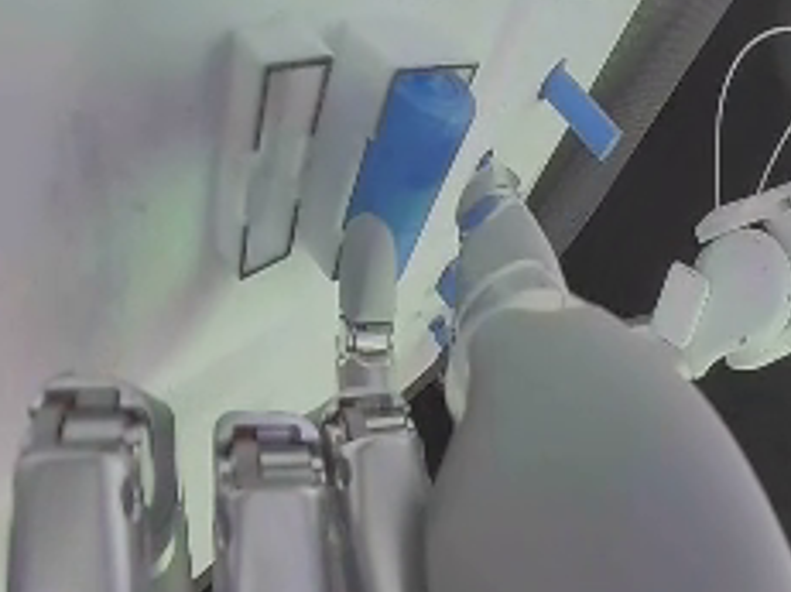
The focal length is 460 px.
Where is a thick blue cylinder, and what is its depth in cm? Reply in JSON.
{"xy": [426, 121], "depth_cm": 11.7}
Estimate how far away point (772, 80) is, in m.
0.550
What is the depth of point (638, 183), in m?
0.749
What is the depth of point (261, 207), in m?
0.112
